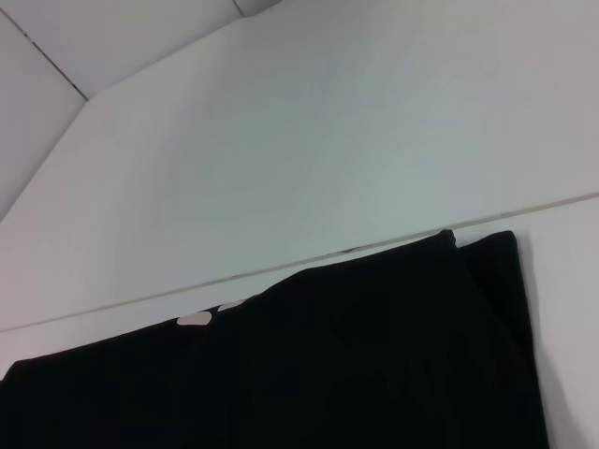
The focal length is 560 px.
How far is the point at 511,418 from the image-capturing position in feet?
0.921

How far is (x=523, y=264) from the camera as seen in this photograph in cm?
34.0

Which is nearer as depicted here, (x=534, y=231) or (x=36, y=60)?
(x=534, y=231)

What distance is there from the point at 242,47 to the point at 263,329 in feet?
1.856

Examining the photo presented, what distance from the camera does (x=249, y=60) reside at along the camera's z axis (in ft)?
2.655

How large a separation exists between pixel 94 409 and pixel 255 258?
6.96 inches

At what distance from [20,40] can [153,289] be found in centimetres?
70.2

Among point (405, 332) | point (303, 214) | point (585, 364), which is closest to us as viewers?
point (585, 364)

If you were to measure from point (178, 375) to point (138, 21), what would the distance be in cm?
72.8

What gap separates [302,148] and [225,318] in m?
0.203

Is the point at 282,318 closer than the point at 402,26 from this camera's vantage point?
Yes

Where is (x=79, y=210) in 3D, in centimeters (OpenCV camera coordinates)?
(-30.8, -2.2, 77.9)

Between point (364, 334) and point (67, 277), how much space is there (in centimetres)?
43.3

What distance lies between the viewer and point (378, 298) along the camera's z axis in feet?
1.232

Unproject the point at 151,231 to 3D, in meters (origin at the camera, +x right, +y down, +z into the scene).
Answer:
(-0.170, 0.005, 0.627)

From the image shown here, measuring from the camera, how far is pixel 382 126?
20.35 inches

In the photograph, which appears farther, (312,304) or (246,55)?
(246,55)

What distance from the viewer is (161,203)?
658 mm

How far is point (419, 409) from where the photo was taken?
1.015ft

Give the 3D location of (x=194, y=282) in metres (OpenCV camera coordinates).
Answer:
(-0.101, 0.050, 0.515)

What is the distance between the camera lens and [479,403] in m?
0.293

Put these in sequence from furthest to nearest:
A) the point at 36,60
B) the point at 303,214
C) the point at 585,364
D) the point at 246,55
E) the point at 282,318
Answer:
the point at 36,60 > the point at 246,55 > the point at 303,214 > the point at 282,318 > the point at 585,364

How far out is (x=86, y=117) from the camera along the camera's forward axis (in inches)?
41.48
